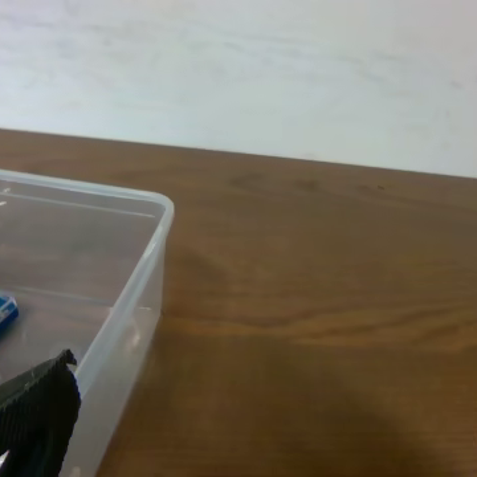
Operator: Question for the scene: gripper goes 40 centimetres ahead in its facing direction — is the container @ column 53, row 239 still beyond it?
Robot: No.
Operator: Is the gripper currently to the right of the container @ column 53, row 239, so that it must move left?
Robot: Yes.
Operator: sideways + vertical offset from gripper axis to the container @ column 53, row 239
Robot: Left 16.2 centimetres and down 5.7 centimetres.
